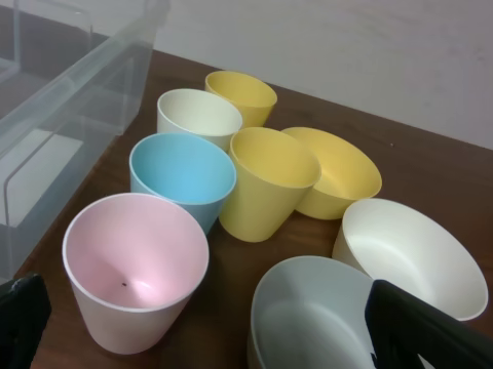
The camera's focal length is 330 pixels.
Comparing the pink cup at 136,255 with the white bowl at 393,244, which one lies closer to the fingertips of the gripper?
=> pink cup
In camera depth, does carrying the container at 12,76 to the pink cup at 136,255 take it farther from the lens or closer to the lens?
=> closer
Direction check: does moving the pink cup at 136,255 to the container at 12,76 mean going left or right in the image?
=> left
